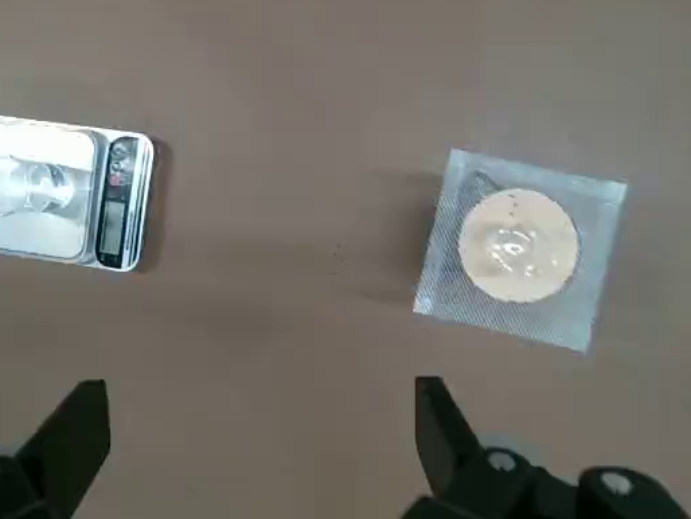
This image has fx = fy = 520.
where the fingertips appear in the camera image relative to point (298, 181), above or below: below
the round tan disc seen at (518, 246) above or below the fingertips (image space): above
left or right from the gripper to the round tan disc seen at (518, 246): right
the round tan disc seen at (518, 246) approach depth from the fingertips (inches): 8.8
